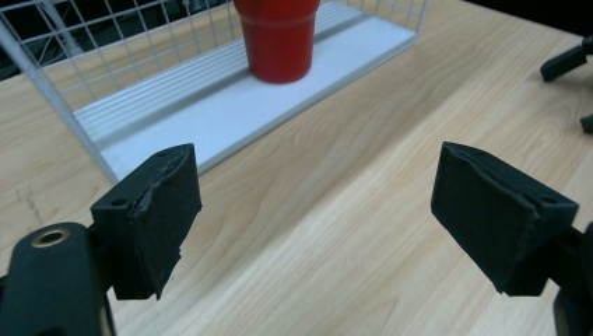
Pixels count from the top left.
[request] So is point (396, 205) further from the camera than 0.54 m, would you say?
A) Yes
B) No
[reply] B
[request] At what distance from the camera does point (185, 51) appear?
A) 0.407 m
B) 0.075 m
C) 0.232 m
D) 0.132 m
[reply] A
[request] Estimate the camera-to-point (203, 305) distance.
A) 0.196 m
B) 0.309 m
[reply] A
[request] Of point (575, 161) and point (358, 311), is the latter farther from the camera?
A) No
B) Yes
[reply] A
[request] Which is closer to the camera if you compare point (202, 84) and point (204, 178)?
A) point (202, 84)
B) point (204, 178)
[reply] B
